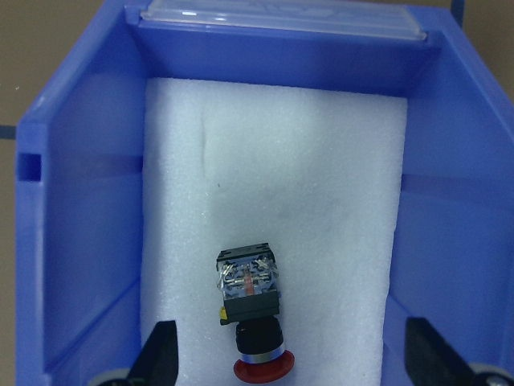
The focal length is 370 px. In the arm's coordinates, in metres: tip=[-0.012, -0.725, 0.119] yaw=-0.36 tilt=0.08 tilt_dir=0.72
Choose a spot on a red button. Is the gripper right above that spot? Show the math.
Red button: pixel (250, 309)
Going straight down, the gripper lands at: (277, 289)
Offset right in the image ~ -0.016 m
Offset up in the image ~ -0.011 m
Image right, in the arm's axes = (cos(yaw), sin(yaw)) = (cos(-0.36), sin(-0.36)) = (0.936, -0.352)
Image up, in the arm's axes = (-sin(yaw), cos(yaw)) = (0.352, 0.936)
Move = offset right * image right + offset up * image up = -0.016 * (0.936, -0.352) + (-0.011) * (0.352, 0.936) = (-0.019, -0.005) m
New position = tip + move = (-0.012, -0.725) + (-0.019, -0.005) = (-0.031, -0.730) m
Distance to move = sqrt((-0.019)**2 + (-0.005)**2) = 0.01965 m
Lined up (within 0.02 m)? 0.01965 < 0.02, so yes
